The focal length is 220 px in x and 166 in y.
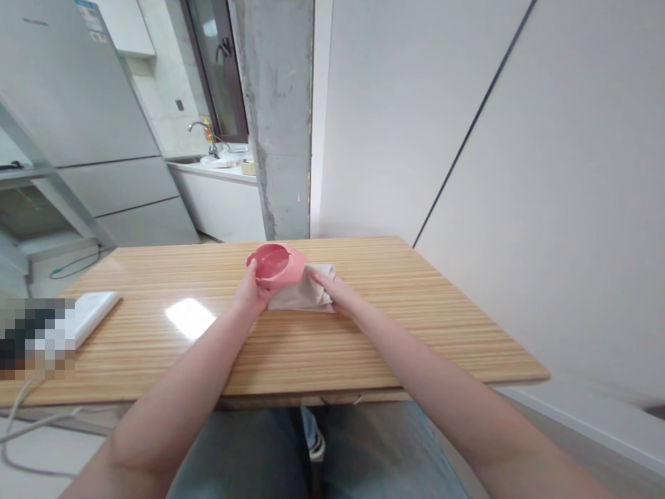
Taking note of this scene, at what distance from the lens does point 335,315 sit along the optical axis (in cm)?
42.8

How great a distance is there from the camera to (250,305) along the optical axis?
337mm

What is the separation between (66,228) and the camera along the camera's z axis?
1819 mm

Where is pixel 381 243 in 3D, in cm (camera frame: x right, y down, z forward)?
(13.4, -2.5, 69.2)

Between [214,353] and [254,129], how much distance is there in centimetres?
82.5

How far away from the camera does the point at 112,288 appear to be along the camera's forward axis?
40.4cm

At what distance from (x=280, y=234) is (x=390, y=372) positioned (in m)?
0.786

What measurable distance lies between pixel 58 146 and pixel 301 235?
1.281 meters

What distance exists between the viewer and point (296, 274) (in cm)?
38.6

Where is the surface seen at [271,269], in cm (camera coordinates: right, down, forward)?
(-12.8, 5.5, 44.1)

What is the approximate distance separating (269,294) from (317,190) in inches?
20.51

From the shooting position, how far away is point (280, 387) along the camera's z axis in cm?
30.4

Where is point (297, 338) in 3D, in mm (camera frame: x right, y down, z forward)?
(-62, 199, 374)

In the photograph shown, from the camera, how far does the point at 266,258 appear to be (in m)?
0.439

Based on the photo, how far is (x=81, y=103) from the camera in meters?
0.777

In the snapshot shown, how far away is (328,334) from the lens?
1.285ft

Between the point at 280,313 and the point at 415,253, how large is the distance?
422 millimetres
